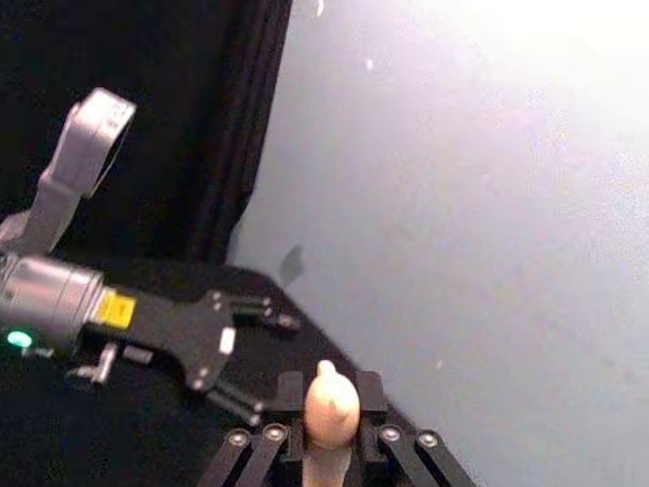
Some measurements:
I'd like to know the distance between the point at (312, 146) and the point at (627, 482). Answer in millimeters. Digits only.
589

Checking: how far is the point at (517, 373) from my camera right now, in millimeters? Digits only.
509

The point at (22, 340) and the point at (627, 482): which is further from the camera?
point at (627, 482)

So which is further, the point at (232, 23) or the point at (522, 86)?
point at (232, 23)

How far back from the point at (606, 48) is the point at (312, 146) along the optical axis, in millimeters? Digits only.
382

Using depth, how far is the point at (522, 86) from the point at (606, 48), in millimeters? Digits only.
82

